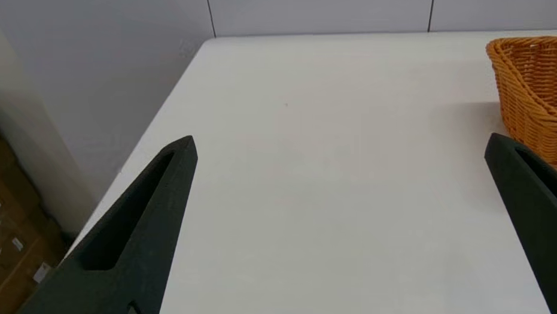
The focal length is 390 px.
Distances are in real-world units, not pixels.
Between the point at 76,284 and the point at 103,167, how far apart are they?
3.137ft

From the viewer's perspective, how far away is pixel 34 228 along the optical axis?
111.7 cm

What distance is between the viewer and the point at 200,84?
1.864ft

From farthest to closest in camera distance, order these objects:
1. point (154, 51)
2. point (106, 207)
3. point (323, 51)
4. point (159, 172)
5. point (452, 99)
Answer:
point (154, 51) → point (323, 51) → point (452, 99) → point (106, 207) → point (159, 172)

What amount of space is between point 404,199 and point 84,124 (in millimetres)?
745

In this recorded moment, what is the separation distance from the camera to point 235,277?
319mm

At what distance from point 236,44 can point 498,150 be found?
0.60 m

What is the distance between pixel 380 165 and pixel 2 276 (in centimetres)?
103.8

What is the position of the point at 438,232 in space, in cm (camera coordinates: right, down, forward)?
(14.5, 6.8, 33.4)

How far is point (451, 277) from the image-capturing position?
0.30m

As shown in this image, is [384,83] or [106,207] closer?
[106,207]

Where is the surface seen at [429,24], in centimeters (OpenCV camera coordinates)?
(26.6, -23.2, 65.6)

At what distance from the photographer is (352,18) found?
26.04 inches

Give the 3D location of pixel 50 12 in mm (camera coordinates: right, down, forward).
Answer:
(-388, -248, 707)

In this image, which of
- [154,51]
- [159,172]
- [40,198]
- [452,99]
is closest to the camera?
[159,172]

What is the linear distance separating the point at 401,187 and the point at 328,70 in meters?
0.26

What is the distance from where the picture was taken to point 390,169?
0.40m

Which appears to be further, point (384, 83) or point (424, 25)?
point (424, 25)

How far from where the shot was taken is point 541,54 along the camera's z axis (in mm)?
428

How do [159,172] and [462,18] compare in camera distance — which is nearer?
[159,172]

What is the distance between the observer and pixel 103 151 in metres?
0.92

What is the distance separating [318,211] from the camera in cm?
36.5

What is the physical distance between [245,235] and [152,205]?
268mm
